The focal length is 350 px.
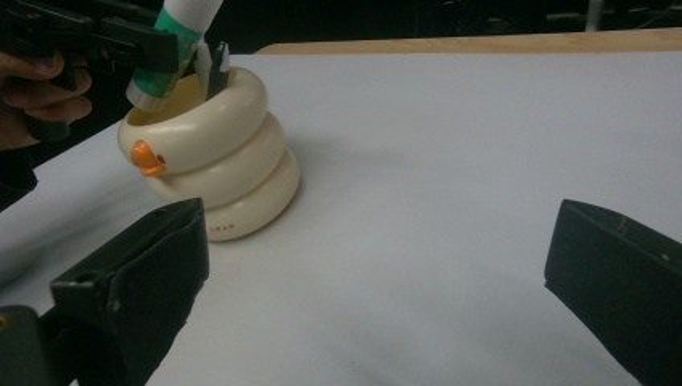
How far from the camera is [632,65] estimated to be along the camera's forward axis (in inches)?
11.22

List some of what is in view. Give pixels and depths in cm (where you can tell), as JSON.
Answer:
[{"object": "cream ring-shaped pen holder", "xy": [211, 151]}, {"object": "dark pen", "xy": [219, 68], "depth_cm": 20.7}]

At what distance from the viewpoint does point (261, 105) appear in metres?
0.229

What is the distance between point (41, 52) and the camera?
0.188 metres

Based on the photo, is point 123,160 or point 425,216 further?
point 123,160

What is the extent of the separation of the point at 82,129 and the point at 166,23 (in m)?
0.484

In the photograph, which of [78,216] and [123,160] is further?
[123,160]

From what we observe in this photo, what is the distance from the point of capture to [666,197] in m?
0.187

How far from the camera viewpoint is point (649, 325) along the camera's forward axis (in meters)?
0.065

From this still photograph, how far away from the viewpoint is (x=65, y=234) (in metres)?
0.339

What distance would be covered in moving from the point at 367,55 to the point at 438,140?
9.56 inches

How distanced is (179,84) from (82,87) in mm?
63

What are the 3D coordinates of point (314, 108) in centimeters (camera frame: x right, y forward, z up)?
(-2.9, 39.3, 9.4)

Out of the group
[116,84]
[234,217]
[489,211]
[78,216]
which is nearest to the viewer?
[489,211]

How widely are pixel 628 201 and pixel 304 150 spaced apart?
0.241m

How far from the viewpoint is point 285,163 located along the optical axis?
259 mm

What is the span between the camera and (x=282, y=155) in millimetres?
258

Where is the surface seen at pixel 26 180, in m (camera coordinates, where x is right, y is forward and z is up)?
(-0.250, 0.277, 0.009)
